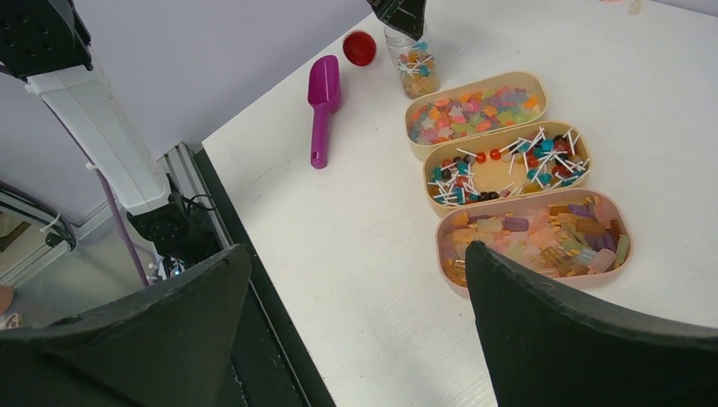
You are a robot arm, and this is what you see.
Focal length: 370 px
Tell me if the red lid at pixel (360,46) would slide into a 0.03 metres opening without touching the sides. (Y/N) N
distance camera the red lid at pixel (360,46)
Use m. 0.70 metres
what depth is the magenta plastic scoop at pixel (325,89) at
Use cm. 65 centimetres
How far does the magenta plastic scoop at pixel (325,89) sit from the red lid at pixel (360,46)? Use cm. 13 centimetres
